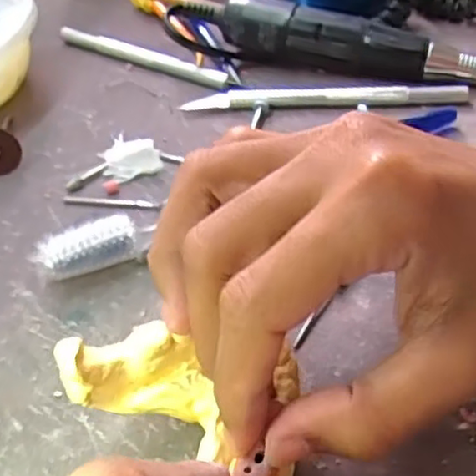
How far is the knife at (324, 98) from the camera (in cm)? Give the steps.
Edge pixels: (188, 101), (470, 94)
Real span across the view ≈ 13.7 cm
Span in the image = √((470 − 188)² + (101 − 94)²) = 282 px
Focal length ≈ 660 px
Depth = focal length × real span / span in the image = 660 × 13.7 / 282 = 32.1 cm
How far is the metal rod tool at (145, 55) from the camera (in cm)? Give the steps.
Edge pixels: (60, 33), (231, 84)
Real span across the view ≈ 9.7 cm
Span in the image = √((231 − 60)² + (84 − 33)²) = 178 px
Depth = focal length × real span / span in the image = 660 × 9.7 / 178 = 36.0 cm
